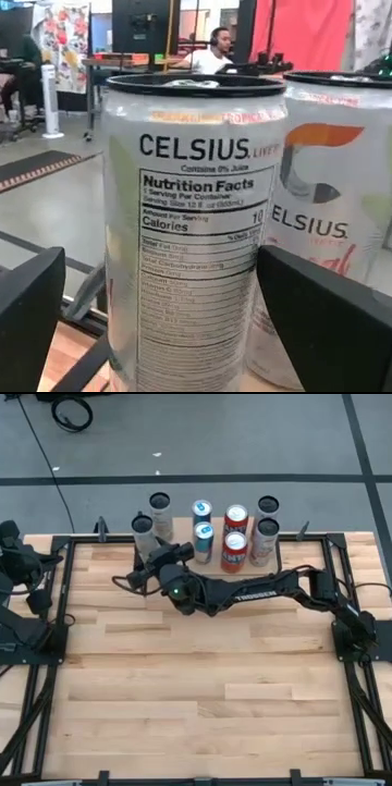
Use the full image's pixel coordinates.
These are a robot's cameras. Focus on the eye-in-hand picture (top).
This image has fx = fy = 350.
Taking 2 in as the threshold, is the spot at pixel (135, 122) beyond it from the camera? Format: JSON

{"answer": true}

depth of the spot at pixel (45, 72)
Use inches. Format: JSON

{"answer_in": 159}

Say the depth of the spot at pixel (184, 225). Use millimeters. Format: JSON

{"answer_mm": 96}

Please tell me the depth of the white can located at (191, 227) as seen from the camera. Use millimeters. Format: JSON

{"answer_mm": 96}

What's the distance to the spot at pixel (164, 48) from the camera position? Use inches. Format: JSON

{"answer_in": 97}

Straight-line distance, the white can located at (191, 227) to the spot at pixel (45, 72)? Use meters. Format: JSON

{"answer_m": 4.62}

